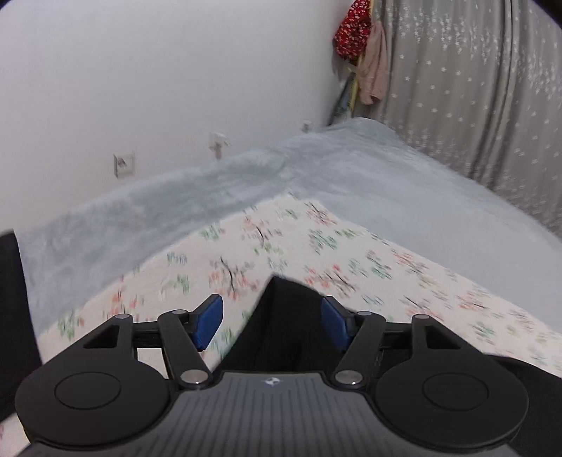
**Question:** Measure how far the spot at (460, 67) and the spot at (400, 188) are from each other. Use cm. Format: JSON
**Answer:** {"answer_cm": 163.5}

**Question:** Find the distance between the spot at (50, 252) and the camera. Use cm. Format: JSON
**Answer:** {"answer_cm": 22.0}

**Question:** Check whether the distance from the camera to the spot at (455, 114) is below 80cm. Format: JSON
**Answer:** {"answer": false}

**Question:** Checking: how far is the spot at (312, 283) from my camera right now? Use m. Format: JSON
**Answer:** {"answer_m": 0.263}

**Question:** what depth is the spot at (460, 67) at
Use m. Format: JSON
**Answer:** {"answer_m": 1.170}

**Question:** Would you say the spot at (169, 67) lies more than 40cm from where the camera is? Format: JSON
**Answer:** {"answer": true}

